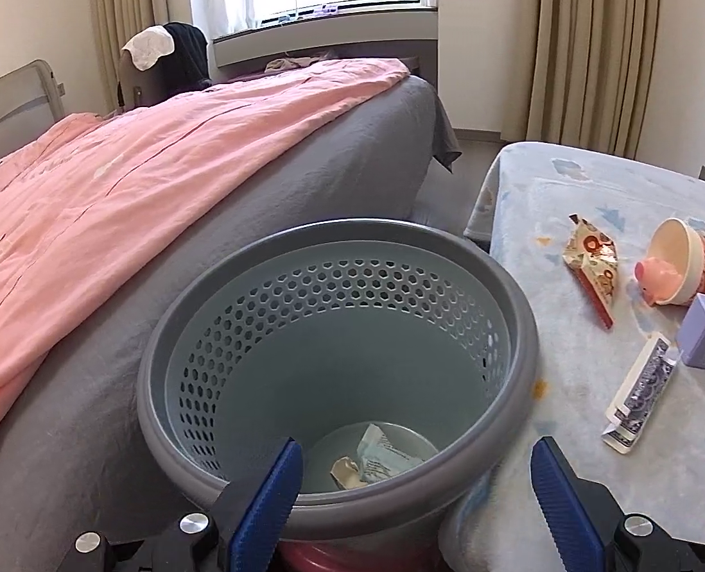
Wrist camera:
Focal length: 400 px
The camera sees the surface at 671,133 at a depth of 118.8 cm.
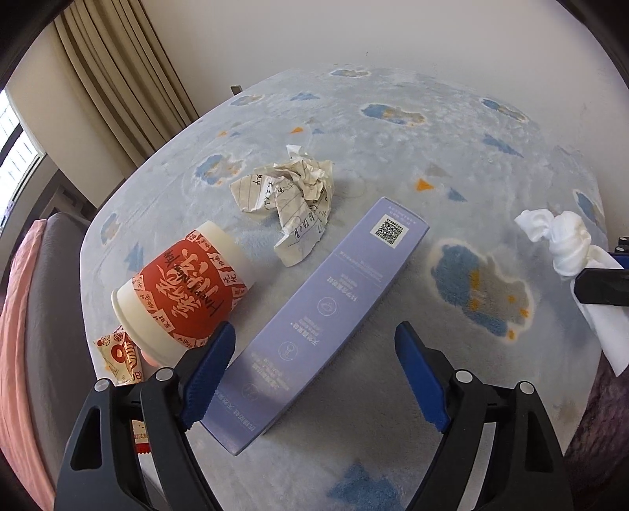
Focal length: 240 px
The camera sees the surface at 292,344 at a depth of 9.9 cm.
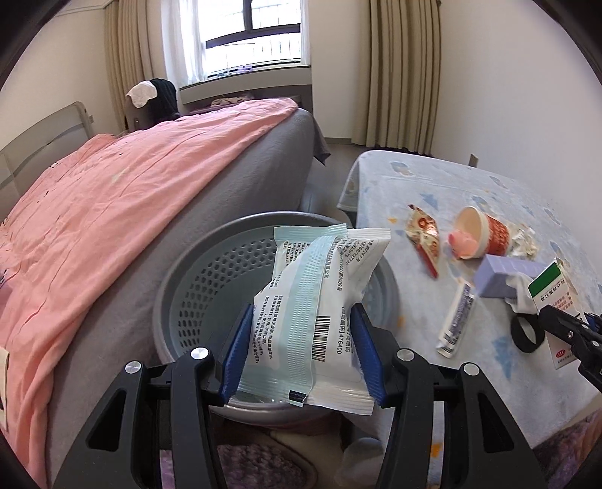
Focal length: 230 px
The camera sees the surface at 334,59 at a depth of 136.3 cm.
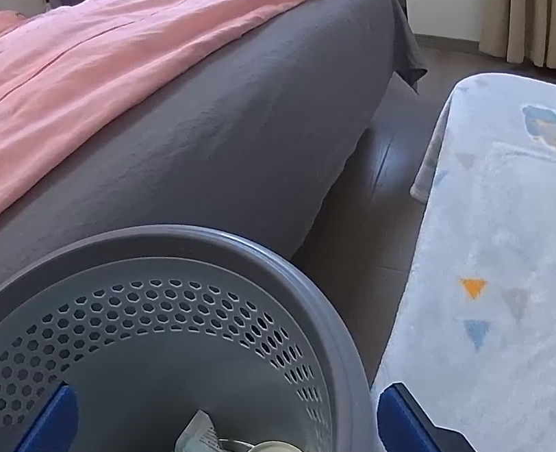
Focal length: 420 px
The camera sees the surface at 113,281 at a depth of 26.9 cm.
